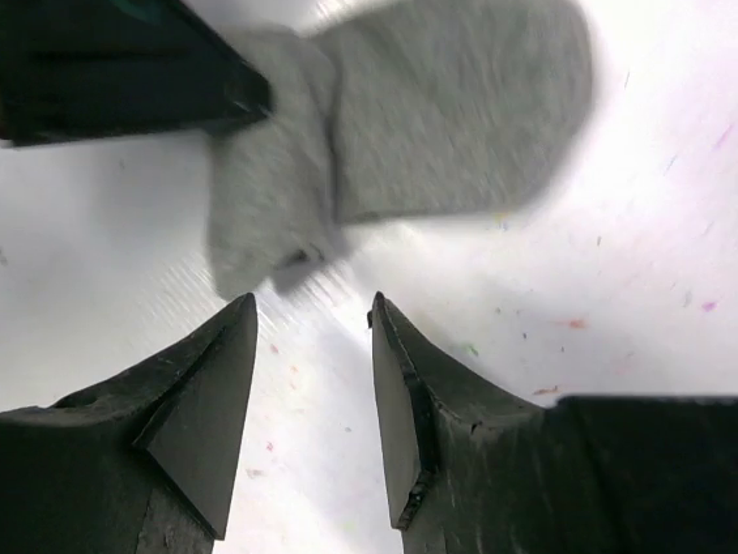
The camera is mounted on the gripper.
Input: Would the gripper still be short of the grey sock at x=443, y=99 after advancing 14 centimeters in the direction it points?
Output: nope
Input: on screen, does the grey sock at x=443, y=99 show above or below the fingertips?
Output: above
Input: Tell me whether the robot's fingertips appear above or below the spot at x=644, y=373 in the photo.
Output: above
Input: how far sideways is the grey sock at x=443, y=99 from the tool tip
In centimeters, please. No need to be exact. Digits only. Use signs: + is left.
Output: -5
